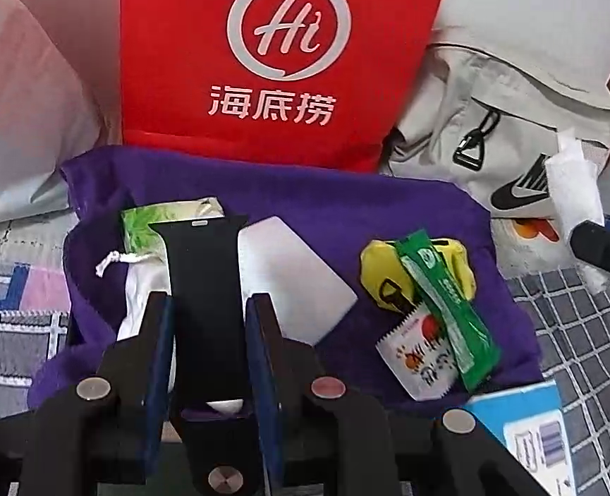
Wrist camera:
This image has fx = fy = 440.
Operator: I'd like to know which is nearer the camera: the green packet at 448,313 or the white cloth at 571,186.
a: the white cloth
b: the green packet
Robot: a
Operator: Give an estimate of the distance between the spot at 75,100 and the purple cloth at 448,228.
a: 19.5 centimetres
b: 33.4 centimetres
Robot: b
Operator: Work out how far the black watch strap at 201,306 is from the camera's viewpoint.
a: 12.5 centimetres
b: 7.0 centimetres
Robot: a
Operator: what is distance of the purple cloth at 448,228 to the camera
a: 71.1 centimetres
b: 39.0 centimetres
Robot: b
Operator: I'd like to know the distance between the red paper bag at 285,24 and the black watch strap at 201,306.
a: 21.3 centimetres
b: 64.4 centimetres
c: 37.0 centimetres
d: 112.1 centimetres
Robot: a
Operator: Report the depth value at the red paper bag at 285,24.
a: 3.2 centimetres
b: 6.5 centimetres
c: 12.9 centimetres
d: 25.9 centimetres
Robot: d
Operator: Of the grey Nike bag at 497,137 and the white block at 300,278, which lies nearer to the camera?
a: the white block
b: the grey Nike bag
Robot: a
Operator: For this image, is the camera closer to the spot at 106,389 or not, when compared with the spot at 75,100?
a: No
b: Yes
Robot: b
